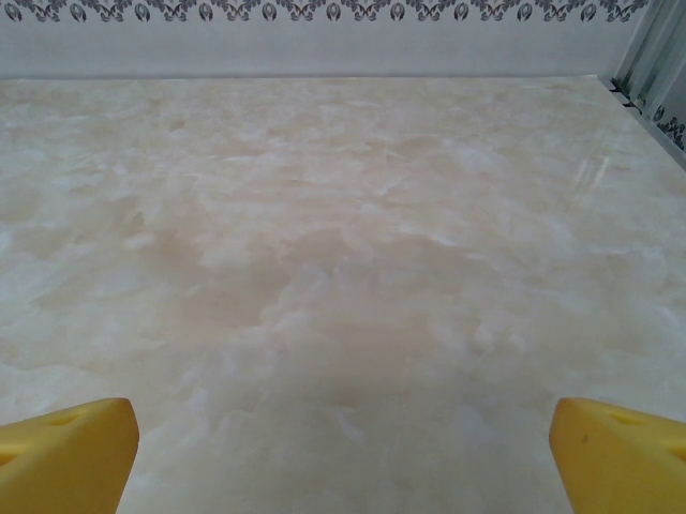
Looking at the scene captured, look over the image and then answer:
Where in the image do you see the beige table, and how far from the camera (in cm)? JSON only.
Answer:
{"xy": [343, 237], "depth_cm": 24.8}

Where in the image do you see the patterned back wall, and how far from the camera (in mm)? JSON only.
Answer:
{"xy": [323, 32], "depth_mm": 400}

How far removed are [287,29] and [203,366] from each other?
1.115 feet

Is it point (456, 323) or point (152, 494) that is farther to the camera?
point (456, 323)

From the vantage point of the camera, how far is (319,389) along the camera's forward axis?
0.601 ft

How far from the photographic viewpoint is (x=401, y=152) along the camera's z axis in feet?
1.020

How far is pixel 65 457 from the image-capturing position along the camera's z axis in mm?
71

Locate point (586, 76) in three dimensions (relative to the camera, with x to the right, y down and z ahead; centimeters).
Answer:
(24.4, -18.6, 41.8)

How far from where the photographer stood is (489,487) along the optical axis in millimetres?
157

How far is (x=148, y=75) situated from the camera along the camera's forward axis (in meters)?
0.403

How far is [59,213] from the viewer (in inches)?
10.26

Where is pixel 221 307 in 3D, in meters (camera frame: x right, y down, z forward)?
(-0.061, 0.023, 0.213)

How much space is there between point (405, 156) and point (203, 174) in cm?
14.4

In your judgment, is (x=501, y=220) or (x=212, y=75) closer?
(x=501, y=220)

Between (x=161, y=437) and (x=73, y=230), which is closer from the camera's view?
(x=161, y=437)

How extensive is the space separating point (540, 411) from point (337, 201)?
164 millimetres

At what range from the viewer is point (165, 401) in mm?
179

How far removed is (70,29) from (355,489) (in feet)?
1.531

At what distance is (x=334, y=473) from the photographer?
0.524ft
